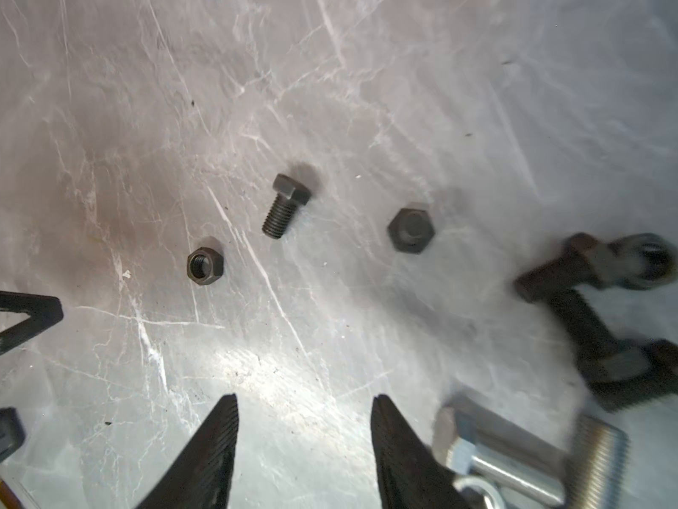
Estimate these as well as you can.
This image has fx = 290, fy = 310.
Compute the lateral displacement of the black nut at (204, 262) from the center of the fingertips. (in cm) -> To be in line with the black nut at (204, 262), the fingertips should slide 6.5 centimeters to the left.
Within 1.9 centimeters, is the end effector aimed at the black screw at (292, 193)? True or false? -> false
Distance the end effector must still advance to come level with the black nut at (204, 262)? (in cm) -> To be level with the black nut at (204, 262), the gripper must still advance 10.7 centimeters.
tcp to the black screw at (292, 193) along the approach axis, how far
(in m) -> The approach depth from the fingertips to the black screw at (292, 193) is about 0.091 meters.
